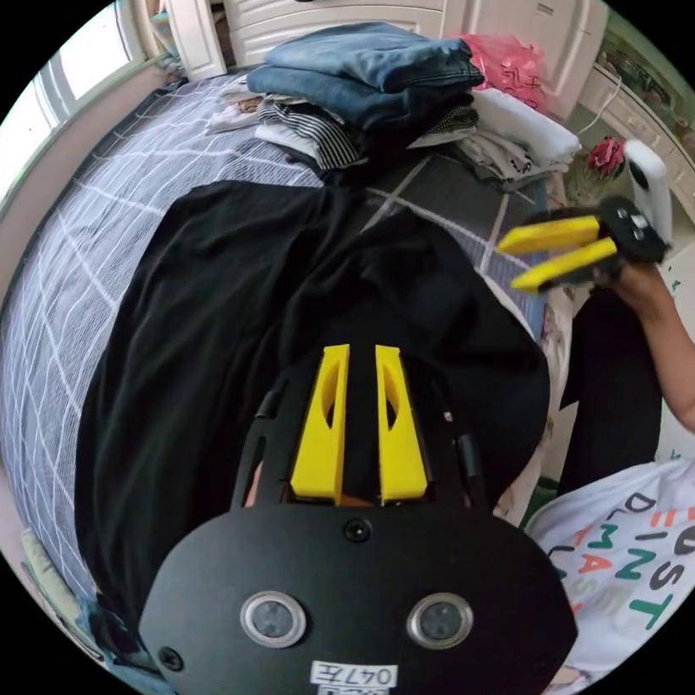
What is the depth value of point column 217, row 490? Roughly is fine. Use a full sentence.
From the lens, point column 217, row 490 is about 9 inches away.
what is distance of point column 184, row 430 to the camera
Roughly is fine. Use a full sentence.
Point column 184, row 430 is at a depth of 10 inches.
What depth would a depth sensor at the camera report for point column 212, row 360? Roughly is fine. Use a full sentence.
In camera coordinates, point column 212, row 360 has a depth of 11 inches.
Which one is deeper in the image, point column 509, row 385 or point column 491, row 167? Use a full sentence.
Between point column 491, row 167 and point column 509, row 385, the object deeper in the scene is point column 491, row 167.
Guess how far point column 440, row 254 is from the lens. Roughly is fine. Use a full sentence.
Seen from the camera, point column 440, row 254 lies at a depth of 13 inches.
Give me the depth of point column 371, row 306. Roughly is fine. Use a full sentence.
Point column 371, row 306 lies at roughly 12 inches from the camera.
